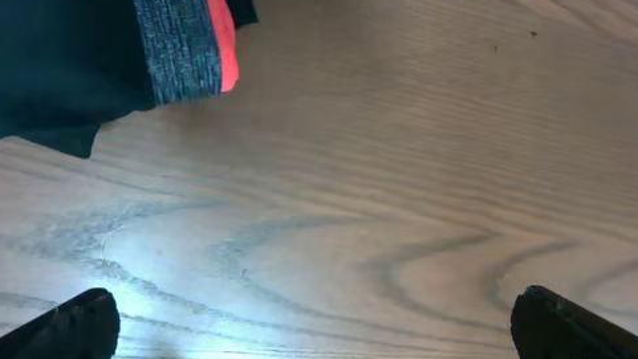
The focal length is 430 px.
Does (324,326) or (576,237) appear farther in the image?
(576,237)

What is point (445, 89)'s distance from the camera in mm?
322

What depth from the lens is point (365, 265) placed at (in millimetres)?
317

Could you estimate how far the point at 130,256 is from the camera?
0.27 meters

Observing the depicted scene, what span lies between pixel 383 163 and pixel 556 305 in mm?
233

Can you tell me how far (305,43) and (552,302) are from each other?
0.24 metres

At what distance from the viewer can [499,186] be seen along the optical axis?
0.34 metres

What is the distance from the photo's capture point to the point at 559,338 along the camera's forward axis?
0.08 metres

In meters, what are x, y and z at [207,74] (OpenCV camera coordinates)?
(-0.057, -0.053, 0.217)

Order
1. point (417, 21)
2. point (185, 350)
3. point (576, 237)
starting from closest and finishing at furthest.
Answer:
point (185, 350) < point (417, 21) < point (576, 237)

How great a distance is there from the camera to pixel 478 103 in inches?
13.04

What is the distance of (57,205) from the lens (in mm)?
255

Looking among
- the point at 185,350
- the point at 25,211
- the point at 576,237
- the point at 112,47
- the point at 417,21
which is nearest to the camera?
the point at 112,47

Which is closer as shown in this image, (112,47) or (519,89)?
(112,47)

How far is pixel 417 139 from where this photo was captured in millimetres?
319

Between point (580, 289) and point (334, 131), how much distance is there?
264mm

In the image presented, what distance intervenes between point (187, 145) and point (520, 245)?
273mm

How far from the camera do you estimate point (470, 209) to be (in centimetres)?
33.8

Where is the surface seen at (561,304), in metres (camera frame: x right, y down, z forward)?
(0.046, 0.024, 0.083)

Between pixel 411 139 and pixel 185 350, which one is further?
pixel 411 139

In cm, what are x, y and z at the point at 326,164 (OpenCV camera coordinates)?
(0.6, -1.0, 30.1)

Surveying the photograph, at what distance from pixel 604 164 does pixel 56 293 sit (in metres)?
0.43

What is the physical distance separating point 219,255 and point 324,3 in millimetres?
183
